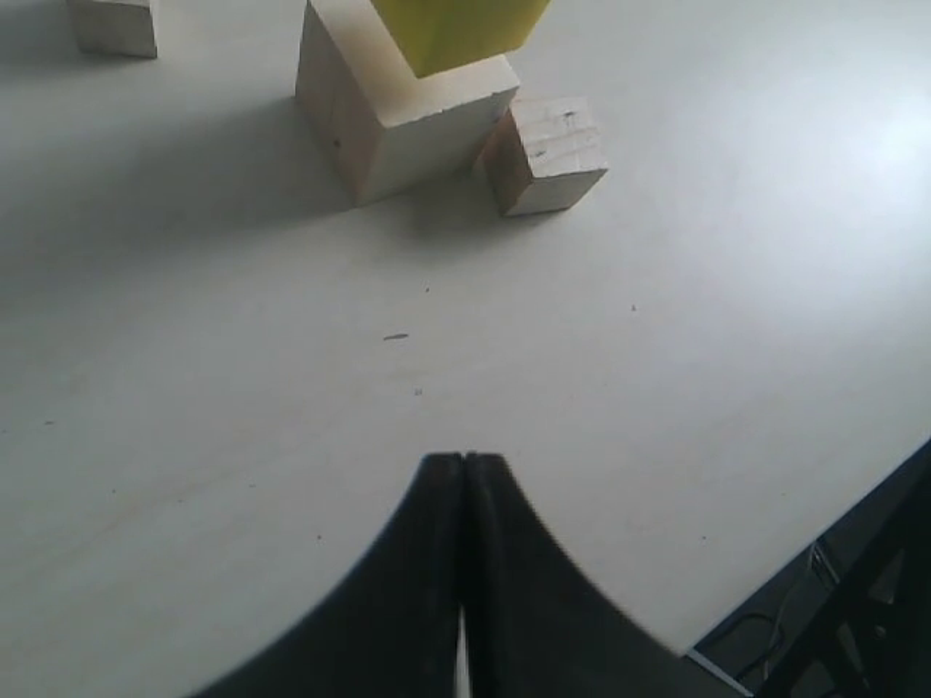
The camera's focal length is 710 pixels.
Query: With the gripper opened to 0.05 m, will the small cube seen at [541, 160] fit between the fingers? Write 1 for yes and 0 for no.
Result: 0
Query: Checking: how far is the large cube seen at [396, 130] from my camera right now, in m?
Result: 0.338
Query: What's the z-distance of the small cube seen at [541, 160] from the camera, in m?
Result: 0.389
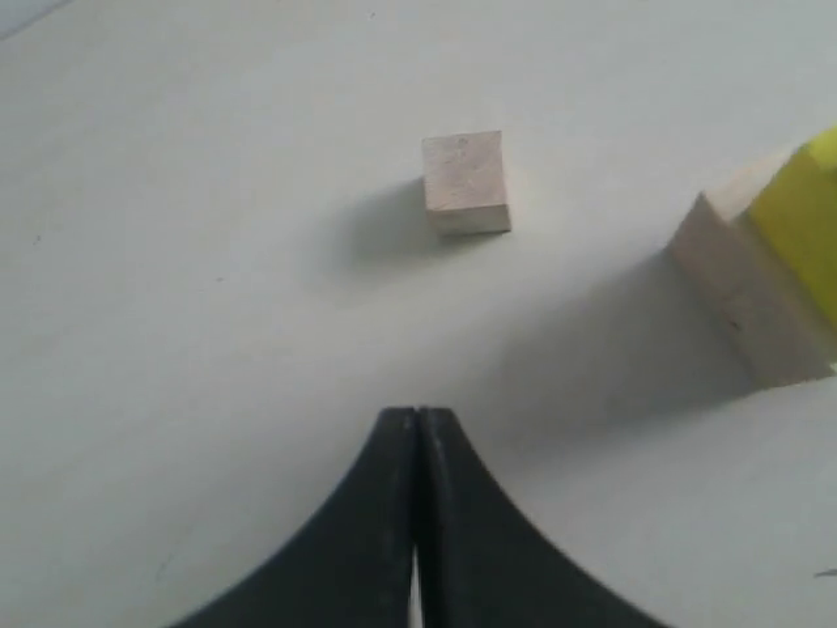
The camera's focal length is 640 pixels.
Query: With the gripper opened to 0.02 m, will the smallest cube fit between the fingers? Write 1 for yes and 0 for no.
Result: 0
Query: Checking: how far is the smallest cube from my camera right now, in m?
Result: 0.296
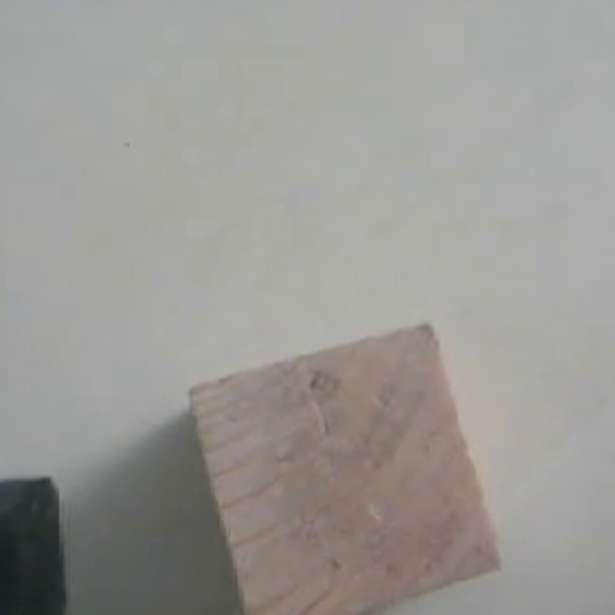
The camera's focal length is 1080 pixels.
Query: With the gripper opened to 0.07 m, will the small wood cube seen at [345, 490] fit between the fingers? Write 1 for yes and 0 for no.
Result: 1
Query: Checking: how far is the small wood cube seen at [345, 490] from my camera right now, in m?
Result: 0.155
